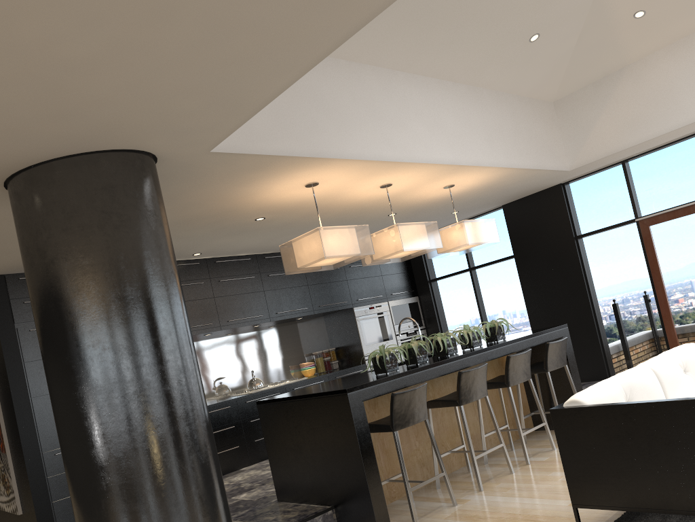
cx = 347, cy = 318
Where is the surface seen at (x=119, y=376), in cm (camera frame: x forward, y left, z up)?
(330, 126, -32)

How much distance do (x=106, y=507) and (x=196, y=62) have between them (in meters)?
2.36

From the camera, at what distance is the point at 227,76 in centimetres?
285

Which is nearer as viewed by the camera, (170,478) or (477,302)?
(170,478)

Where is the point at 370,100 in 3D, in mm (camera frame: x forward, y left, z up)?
(4850, -190, 1764)

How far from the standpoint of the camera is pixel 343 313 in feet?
28.5

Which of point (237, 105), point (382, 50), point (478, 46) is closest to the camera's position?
point (237, 105)

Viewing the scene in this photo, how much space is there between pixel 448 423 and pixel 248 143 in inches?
124

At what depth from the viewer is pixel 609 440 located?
10.5ft

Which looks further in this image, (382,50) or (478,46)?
(478,46)

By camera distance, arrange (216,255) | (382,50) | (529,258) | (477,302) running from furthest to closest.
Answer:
1. (477,302)
2. (529,258)
3. (216,255)
4. (382,50)

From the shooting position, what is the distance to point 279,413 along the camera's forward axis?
4.78m

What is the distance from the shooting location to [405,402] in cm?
434

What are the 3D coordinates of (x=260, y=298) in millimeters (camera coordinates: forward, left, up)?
(7533, 1097, 257)

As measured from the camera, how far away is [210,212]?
5182 mm

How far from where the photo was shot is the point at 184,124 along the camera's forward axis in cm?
327

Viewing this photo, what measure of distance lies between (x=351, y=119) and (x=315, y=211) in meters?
1.48

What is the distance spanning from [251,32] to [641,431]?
8.78 ft

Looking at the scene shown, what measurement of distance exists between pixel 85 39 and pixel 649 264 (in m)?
6.40

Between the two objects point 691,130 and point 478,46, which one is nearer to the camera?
point 478,46

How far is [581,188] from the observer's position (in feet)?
24.4

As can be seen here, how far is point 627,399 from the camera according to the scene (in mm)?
3650

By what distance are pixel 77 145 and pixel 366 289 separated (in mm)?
5804
